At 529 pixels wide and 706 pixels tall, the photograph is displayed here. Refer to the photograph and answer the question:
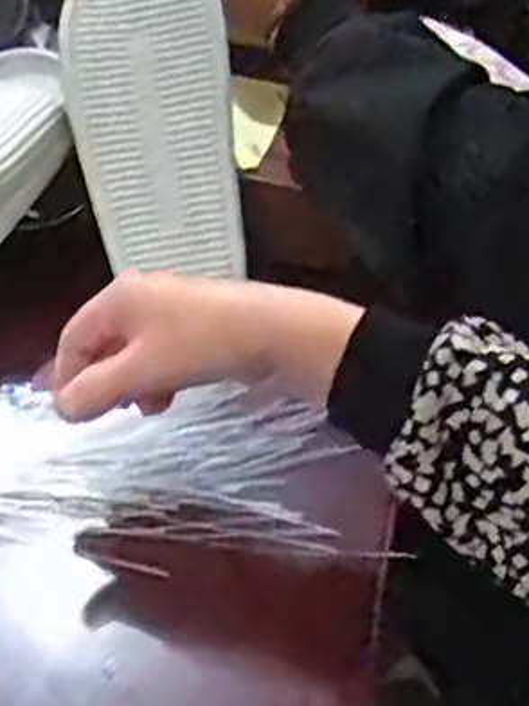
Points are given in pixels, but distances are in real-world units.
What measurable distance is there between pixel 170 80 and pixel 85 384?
9.82 inches

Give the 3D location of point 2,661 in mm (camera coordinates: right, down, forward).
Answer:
(-132, 156, 505)

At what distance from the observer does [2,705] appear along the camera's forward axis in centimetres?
50.4

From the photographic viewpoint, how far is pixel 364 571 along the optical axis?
1.788 ft

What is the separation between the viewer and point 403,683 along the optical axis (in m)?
1.27

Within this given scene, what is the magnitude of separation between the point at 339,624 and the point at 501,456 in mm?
149

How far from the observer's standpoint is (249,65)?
2.511 feet

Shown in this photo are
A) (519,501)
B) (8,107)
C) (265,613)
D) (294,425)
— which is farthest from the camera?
(8,107)

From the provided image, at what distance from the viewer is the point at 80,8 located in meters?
0.64

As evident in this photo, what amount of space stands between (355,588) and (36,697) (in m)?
0.17

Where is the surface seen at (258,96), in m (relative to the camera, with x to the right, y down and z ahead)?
(-0.005, -0.197, 0.766)

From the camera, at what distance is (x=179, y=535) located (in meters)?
0.54

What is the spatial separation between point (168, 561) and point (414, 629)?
0.79 m

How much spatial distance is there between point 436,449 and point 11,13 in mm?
503

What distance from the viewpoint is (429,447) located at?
449 millimetres

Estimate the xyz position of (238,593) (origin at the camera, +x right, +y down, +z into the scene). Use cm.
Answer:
(-1.4, 12.6, 53.0)

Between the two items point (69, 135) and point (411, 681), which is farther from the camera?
point (411, 681)

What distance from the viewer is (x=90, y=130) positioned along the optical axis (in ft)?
2.11

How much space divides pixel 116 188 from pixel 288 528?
0.810 feet

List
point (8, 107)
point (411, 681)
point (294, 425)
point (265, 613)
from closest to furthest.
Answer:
point (265, 613)
point (294, 425)
point (8, 107)
point (411, 681)

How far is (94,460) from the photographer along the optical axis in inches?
22.76
